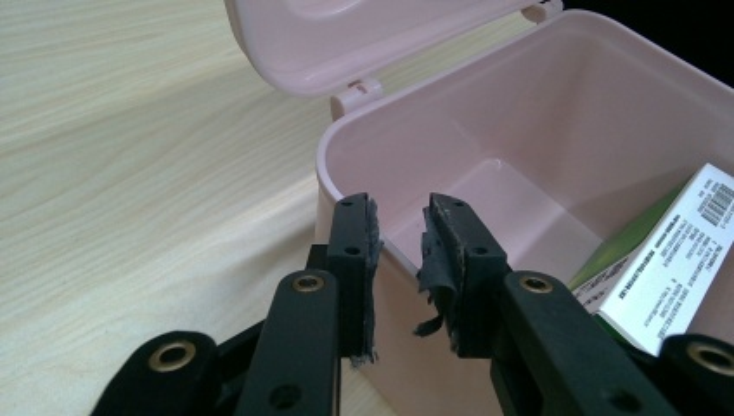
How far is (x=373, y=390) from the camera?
0.201 m

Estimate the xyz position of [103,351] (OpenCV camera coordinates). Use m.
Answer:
(-0.135, 0.073, 0.191)

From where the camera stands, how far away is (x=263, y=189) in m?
0.264

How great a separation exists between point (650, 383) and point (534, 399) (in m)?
0.020

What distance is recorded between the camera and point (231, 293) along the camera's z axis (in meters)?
0.219

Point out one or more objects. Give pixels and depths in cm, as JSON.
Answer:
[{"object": "green-and-white carton", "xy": [672, 264], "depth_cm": 16.2}]

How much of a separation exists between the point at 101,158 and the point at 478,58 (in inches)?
9.84

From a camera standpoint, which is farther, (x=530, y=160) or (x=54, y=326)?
(x=530, y=160)

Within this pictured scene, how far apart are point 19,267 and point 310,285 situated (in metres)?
0.227

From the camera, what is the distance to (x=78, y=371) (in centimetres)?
18.4

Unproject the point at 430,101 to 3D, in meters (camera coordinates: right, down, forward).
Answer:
(0.029, -0.048, 0.170)

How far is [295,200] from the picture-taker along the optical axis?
0.864 ft

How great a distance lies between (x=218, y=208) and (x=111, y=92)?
0.142 metres

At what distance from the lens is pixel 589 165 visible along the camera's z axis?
264mm

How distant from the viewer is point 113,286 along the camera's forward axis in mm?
209

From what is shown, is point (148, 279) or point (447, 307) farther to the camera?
point (148, 279)

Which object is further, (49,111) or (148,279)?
(49,111)

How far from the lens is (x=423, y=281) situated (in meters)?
0.083
